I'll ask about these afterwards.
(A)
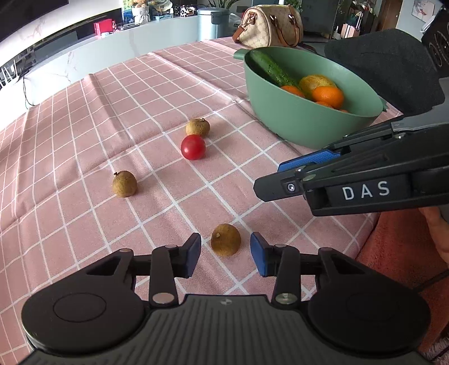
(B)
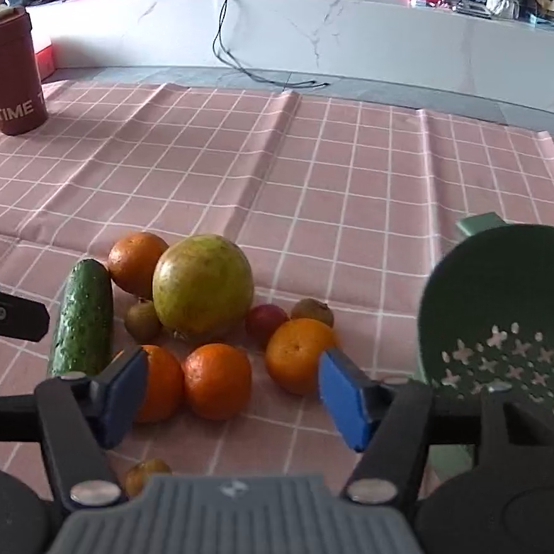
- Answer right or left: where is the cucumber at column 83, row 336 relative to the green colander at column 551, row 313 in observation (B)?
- left
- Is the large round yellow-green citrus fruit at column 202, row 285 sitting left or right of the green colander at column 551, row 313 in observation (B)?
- left
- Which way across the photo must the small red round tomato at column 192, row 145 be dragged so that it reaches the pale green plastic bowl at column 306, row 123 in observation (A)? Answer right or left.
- right
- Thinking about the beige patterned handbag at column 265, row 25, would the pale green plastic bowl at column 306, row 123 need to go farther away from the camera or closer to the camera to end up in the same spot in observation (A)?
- farther
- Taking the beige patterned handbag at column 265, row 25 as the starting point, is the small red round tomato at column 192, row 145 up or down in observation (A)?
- down
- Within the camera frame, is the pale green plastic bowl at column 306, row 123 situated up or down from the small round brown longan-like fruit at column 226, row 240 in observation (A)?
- up
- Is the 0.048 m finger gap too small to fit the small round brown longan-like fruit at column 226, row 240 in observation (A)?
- no
